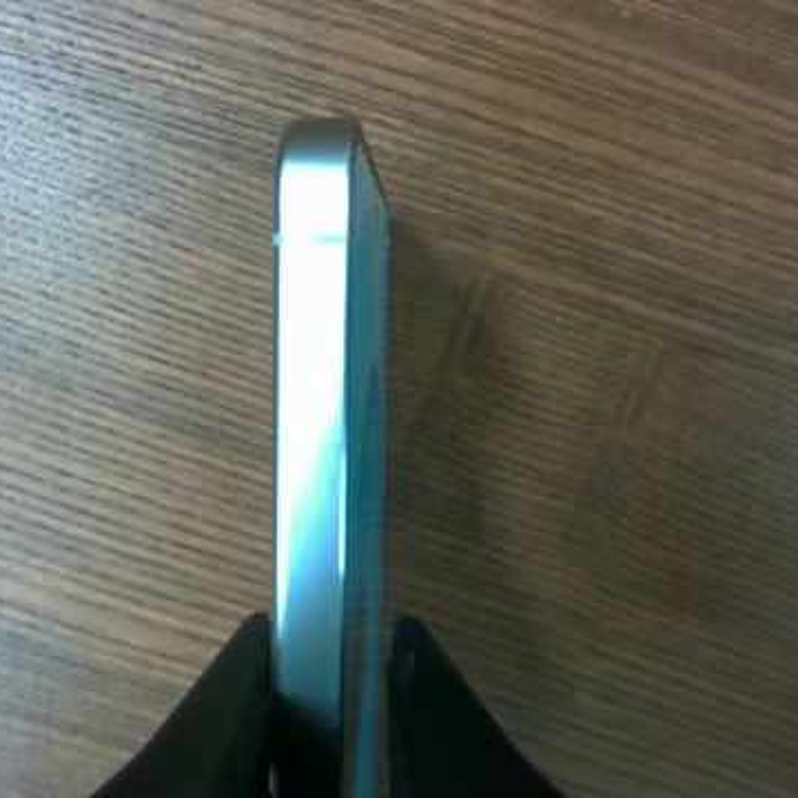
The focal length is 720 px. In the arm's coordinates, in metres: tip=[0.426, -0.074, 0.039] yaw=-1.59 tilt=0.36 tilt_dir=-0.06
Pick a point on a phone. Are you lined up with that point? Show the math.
Phone: at (333, 380)
Going straight down, the gripper lands at: (337, 655)
Gap right in the picture ≈ -0.001 m
Gap up in the picture ≈ 0.038 m
Picture right, in the arm's axes = (cos(yaw), sin(yaw)) = (cos(-1.59), sin(-1.59)) = (-0.019, -1.000)
Picture up, in the arm's axes = (-sin(yaw), cos(yaw)) = (1.000, -0.019)
Move = gap right × picture right + gap up × picture up = -0.001 × (-0.019, -1.000) + 0.038 × (1.000, -0.019) = (0.038, 0.000) m
Target = tip + move = (0.426, -0.074) + (0.038, 0.000) = (0.464, -0.074) m
Length of the move = √(0.038² + 0.000²) = 0.038 m
Lined up (within 0.02 m)? 0.038 ≥ 0.02, so no
